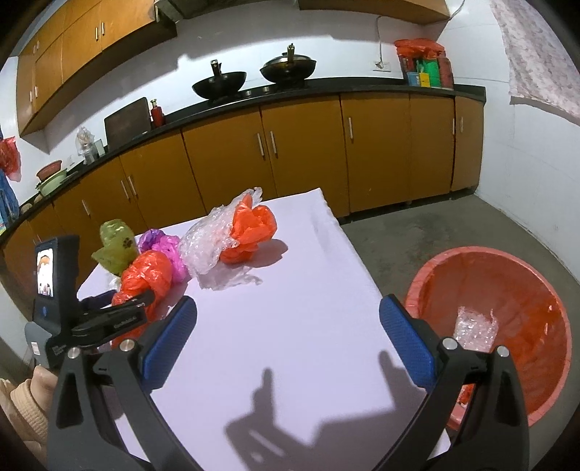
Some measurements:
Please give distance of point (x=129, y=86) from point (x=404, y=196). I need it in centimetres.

208.8

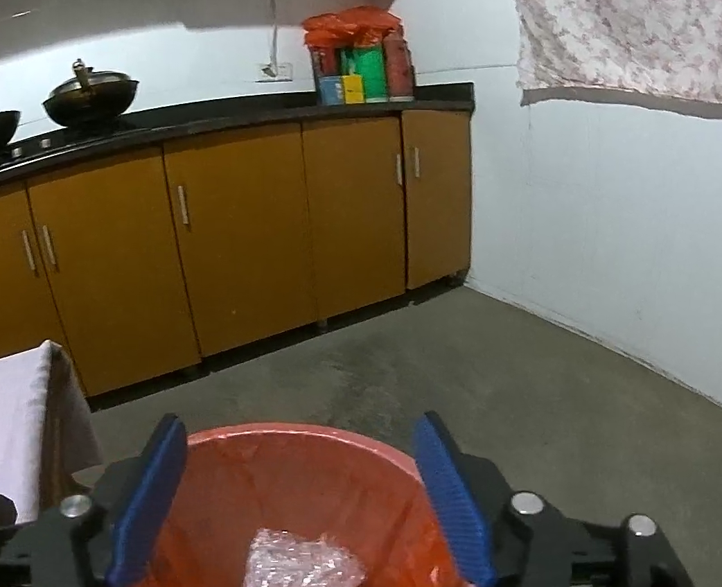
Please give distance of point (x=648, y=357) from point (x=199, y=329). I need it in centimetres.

145.3

